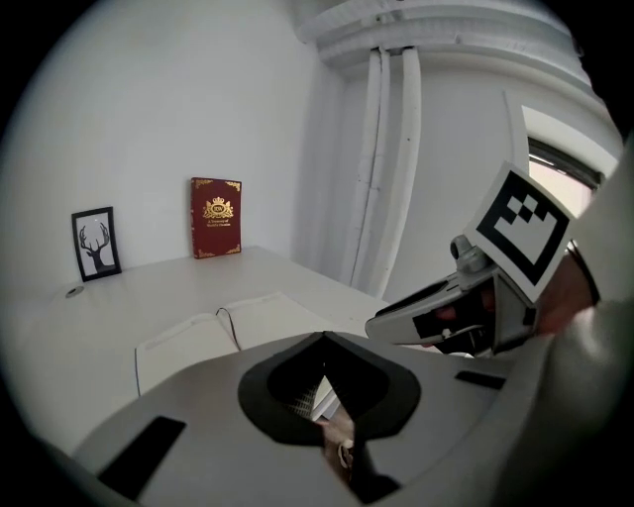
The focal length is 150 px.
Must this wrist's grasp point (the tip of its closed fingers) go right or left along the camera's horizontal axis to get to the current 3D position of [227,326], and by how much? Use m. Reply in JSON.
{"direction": "left", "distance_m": 0.157}

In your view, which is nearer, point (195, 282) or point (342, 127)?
point (195, 282)

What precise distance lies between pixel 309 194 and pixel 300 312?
0.70 meters

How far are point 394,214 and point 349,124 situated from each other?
2.358ft

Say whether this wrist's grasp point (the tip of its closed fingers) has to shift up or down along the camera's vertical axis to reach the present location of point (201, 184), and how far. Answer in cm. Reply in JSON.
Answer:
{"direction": "up", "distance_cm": 27.3}

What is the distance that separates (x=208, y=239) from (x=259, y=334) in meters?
0.41

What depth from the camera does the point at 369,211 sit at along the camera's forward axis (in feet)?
2.13

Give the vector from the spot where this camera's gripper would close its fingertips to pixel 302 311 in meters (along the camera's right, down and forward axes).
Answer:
(-0.039, 0.057, 0.166)

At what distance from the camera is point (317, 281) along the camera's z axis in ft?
1.32

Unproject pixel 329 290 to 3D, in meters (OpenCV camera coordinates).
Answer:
(0.026, 0.091, 0.365)

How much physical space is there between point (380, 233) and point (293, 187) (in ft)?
1.57

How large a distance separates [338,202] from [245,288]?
0.80 m

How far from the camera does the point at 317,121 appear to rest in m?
0.68

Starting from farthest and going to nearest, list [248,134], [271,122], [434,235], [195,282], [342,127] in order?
1. [342,127]
2. [434,235]
3. [271,122]
4. [248,134]
5. [195,282]

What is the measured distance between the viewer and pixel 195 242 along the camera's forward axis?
412 millimetres

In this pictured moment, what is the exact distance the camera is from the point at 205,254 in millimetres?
445

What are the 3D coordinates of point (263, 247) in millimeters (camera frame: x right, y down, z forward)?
(-260, -32, 672)

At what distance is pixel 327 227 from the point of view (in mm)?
1015

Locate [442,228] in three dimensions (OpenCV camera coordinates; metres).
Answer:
(0.630, -0.132, 0.632)

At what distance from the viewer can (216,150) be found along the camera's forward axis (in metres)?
0.40

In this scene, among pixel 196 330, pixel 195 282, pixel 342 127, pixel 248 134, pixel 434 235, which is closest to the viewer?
pixel 196 330

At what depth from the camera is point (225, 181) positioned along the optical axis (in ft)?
1.41

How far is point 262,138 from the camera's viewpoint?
50.5 cm

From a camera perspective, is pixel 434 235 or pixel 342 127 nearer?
pixel 434 235

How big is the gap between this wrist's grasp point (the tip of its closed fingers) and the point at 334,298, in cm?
22.8

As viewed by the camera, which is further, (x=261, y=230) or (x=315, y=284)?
(x=261, y=230)

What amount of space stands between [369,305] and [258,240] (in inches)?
21.19
